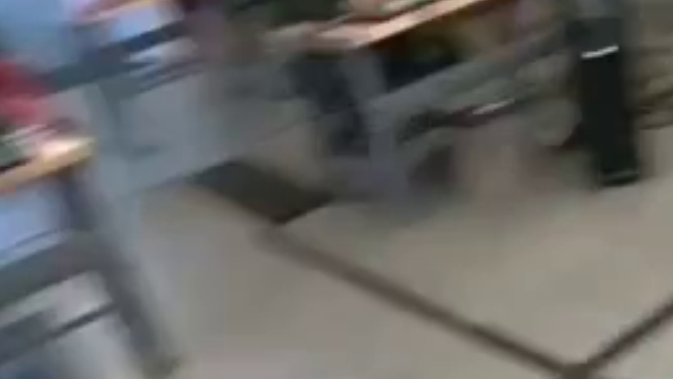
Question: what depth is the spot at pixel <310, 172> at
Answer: 465cm

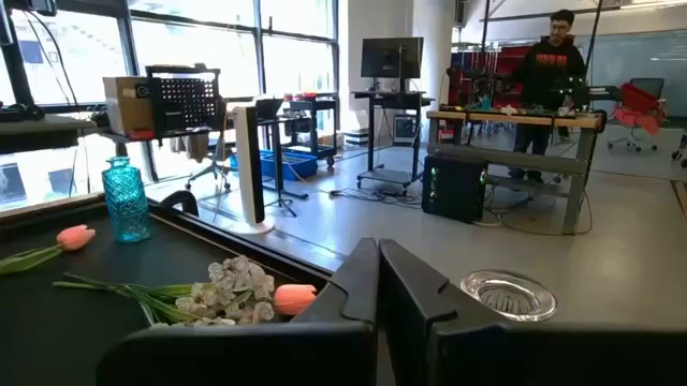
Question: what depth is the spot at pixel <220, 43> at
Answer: 387cm

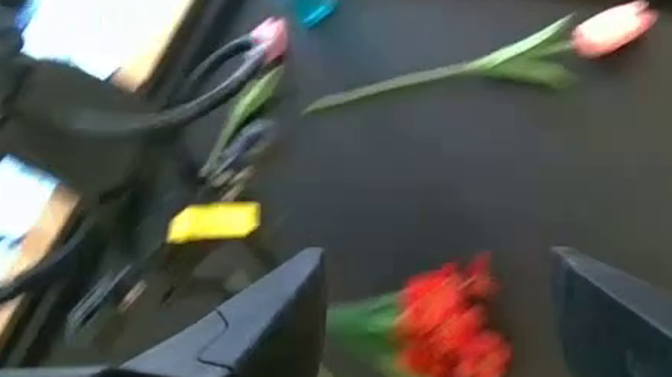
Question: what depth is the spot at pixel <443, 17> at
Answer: 51cm

